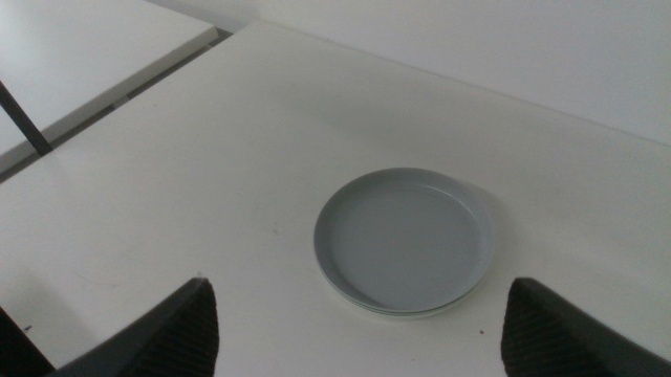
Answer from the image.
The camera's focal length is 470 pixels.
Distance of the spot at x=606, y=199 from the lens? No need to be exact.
52 cm
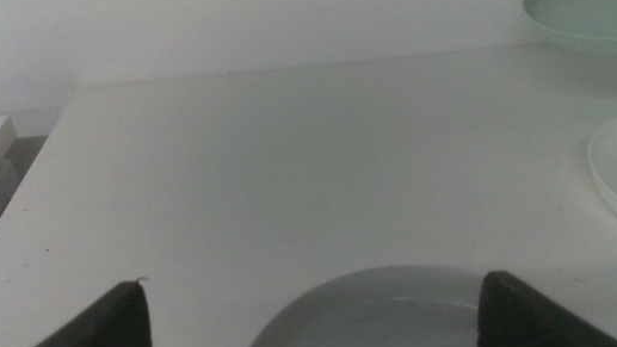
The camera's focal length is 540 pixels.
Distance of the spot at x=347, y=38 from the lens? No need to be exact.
60 cm
